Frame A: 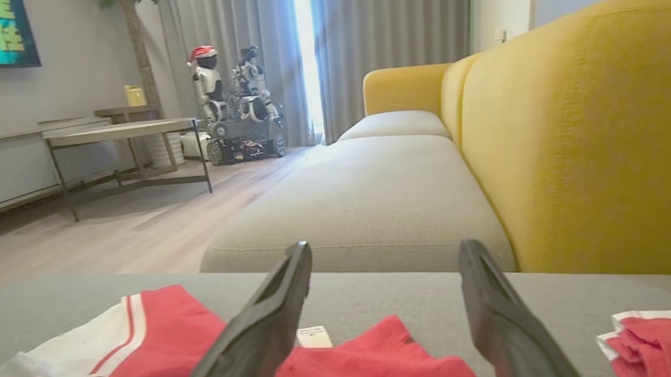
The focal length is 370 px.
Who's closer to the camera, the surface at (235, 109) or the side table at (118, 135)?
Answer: side table at (118, 135)
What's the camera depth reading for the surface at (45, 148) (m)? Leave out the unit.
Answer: 2.37
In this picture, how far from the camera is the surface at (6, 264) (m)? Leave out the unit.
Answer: 1.65
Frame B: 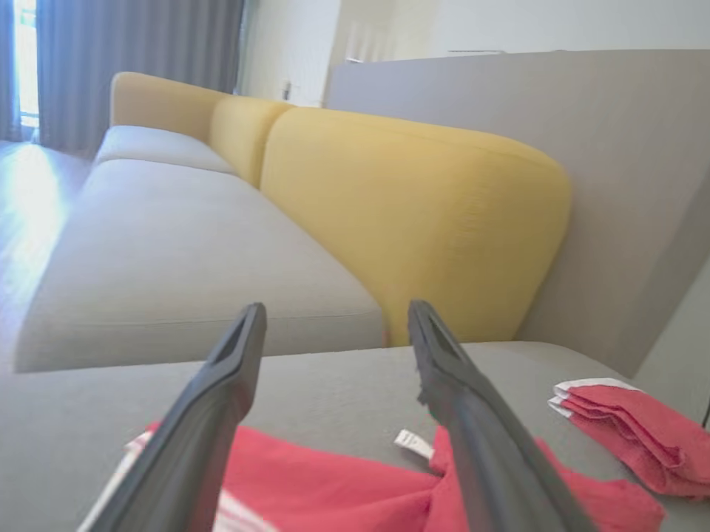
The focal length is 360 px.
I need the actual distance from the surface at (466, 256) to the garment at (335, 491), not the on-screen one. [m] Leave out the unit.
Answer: 0.49
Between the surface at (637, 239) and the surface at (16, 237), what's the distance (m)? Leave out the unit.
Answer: 1.87
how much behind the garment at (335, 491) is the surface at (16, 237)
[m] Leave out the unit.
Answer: 1.02
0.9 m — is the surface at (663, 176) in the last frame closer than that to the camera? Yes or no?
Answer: yes
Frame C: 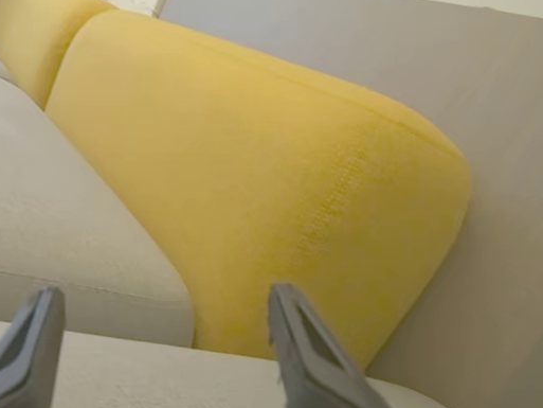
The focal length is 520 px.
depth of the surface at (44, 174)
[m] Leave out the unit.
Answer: 0.73
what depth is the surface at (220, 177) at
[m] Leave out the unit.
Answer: 0.79
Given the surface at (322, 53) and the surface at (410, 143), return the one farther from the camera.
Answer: surface at (322, 53)
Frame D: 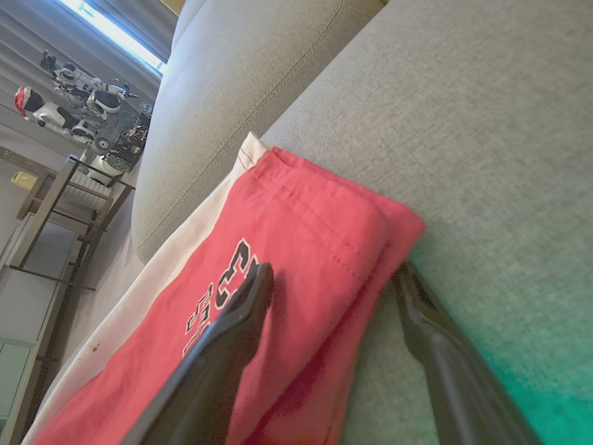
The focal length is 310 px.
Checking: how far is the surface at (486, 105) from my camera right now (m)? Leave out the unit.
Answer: 0.10
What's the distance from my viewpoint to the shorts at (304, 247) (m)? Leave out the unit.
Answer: 0.10
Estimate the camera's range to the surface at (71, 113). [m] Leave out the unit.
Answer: 3.15
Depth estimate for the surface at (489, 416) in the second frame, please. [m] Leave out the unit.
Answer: 0.07
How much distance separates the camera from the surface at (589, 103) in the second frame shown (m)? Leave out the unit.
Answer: 0.76
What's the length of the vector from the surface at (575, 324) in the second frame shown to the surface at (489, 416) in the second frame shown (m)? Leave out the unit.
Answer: 0.81
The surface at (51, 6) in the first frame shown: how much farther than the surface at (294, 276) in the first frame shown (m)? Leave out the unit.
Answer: 2.74
